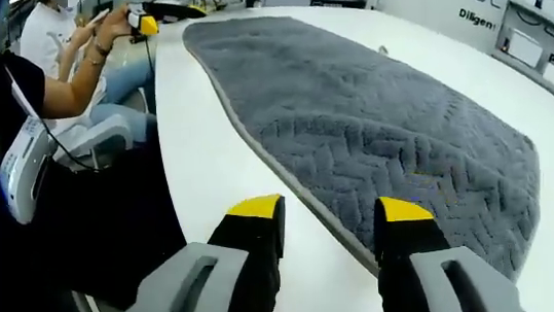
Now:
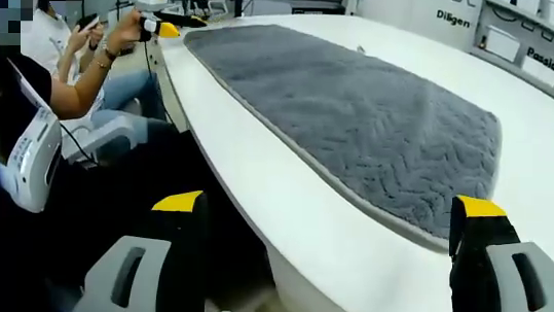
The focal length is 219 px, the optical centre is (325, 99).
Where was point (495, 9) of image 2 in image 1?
[520, 12]
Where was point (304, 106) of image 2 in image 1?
[308, 129]
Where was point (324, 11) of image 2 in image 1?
[343, 4]
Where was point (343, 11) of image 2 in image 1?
[363, 5]
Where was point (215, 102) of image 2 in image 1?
[197, 116]
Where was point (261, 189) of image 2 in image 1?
hidden
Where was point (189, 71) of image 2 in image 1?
[179, 71]
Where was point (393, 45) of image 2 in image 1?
[417, 45]
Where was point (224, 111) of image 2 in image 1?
[205, 130]
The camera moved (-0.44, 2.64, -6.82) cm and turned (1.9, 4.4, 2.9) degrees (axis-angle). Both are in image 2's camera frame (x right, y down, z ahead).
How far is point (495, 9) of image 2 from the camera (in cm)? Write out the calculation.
Same point in image 1: (520, 12)
Lens distortion: too large to triangulate
Estimated depth ≈ 183.2 cm
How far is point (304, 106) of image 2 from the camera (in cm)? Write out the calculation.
Same point in image 1: (308, 129)
Lens distortion: small
With the camera's turn undone = (308, 129) rotated by (-1.9, -4.4, -2.9) degrees = (293, 138)
Parallax in y = 138 − 106 = 32 px
Pixels from centre = 138 − 99 = 39 px
Depth = (focal length × move down − pixels from centre × move ahead) / parallax = (219 × 2.64 − 39 × (-6.82)) / 32 = (578.16 − (-265.98)) / 32 = 844.14 / 32 = 26.4 cm
